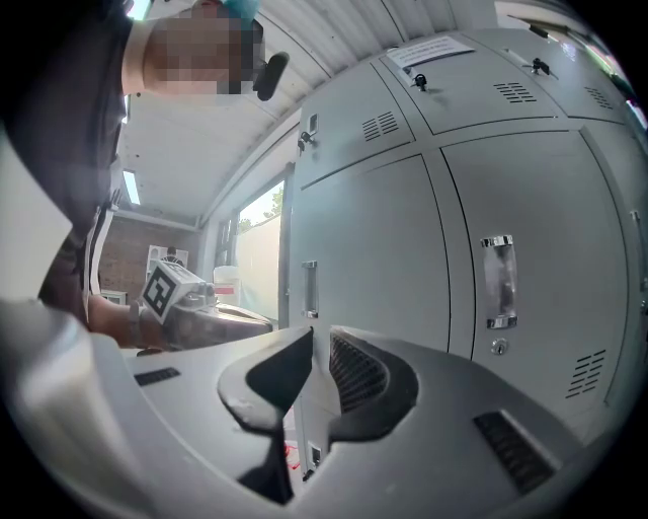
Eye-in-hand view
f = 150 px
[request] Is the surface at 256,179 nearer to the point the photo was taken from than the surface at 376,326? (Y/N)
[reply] N
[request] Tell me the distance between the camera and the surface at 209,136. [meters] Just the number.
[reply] 1.4
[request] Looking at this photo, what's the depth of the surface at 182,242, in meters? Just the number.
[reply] 2.9
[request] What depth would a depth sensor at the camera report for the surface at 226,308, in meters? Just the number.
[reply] 0.2
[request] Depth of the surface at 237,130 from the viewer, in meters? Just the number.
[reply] 1.4
